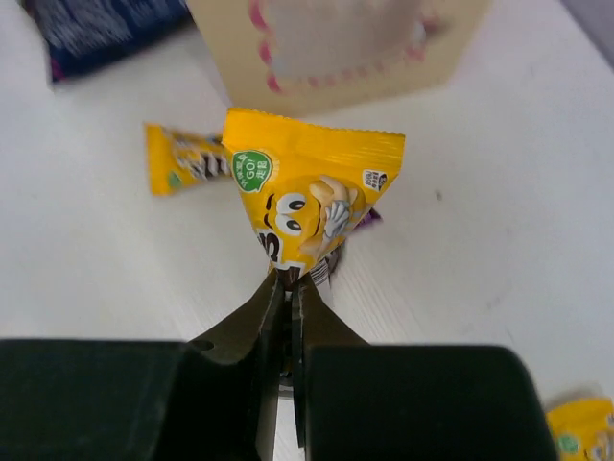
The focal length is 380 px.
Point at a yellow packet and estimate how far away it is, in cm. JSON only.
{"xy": [310, 180], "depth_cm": 12.4}
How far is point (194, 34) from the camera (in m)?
0.397
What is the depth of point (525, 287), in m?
0.347
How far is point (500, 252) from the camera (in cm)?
35.3
